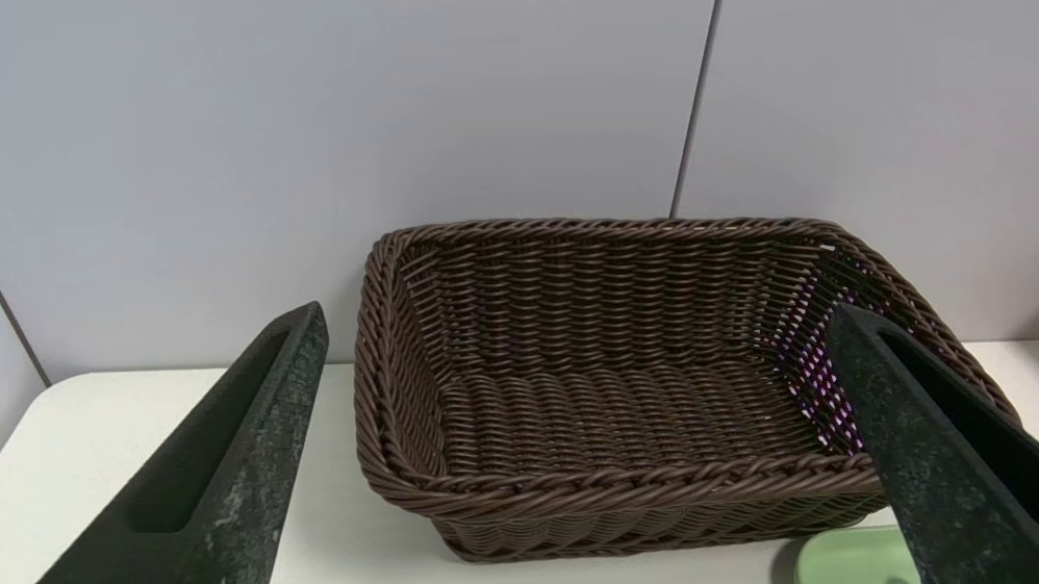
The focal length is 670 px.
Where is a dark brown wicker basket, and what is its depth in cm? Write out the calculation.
Pixel: (627, 408)
Endpoints: (676, 218), (694, 547)
Size in pixels = √((694 - 676)² + (547 - 218)²) = 329 px
Actual size ≈ 19.1 cm
Distance = focal length × actual size / size in pixels = 670 × 19.1 / 329 = 38.9 cm
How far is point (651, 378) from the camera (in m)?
0.445
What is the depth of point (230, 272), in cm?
41.3
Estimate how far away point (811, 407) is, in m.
0.423
